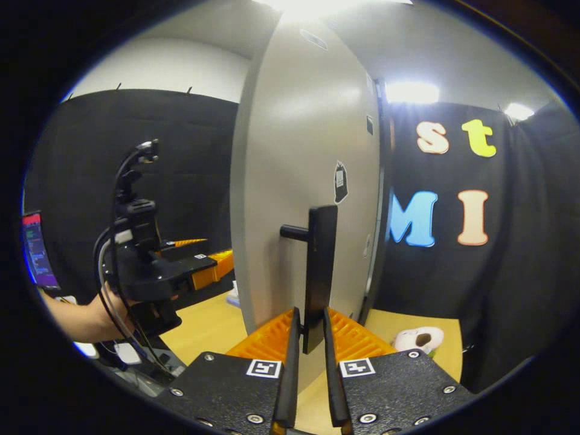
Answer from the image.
Pixel <264, 249> and the plush toy at <420, 338> differ in depth, and the closer of them is pixel <264, 249>.
The range offset of pixel <425, 203> beyond pixel <239, 148> is twenty-six inches.
Looking through the camera, pixel <437, 273> is about twenty-seven inches away.
In camera coordinates, pixel <423, 321> has a depth of twenty-two inches.
From where the picture was taken, pixel <237, 340> is about twenty-one inches away.
Taking depth into account, pixel <425, 203> and pixel <239, 148> are thirty-seven inches apart.
